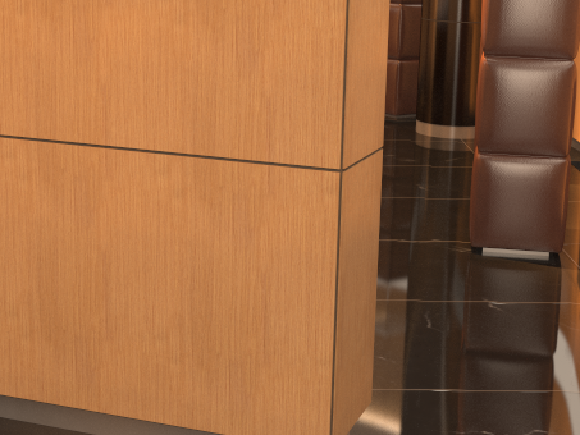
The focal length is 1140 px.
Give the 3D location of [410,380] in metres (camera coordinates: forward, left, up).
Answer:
(4.11, -0.43, -0.59)

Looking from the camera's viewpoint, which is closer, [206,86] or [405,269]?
[206,86]

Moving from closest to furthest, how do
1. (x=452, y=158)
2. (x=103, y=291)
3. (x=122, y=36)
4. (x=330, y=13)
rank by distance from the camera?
(x=330, y=13) → (x=122, y=36) → (x=103, y=291) → (x=452, y=158)

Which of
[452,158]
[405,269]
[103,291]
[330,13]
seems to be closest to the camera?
[330,13]

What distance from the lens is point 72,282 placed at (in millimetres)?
3471

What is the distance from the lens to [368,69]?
3207mm

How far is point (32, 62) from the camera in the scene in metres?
3.35

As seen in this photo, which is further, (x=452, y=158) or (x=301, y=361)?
(x=452, y=158)

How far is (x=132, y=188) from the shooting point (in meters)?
3.33

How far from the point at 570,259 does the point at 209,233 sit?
2948 mm

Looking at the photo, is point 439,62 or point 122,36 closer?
point 122,36

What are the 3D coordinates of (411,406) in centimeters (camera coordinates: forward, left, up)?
(389, -42, -64)

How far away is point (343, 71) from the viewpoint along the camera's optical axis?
3026mm

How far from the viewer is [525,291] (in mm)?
5175

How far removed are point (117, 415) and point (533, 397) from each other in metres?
1.46

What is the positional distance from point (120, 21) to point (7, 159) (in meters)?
0.58

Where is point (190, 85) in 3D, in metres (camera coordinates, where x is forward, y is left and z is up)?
(3.19, 0.28, 0.37)

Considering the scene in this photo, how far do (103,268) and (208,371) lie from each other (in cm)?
44

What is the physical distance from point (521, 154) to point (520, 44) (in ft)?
1.81

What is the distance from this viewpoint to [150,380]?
3449 mm

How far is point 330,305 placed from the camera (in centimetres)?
319

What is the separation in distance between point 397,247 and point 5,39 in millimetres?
2917

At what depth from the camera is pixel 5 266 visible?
3542 mm
